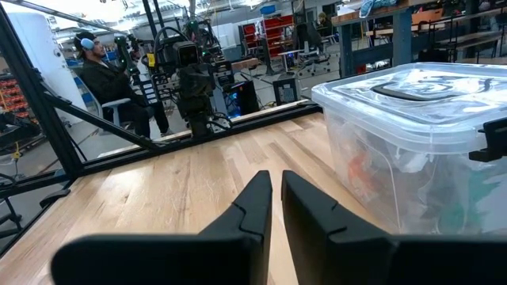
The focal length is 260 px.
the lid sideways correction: right by 16.4 cm
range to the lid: 26.1 cm
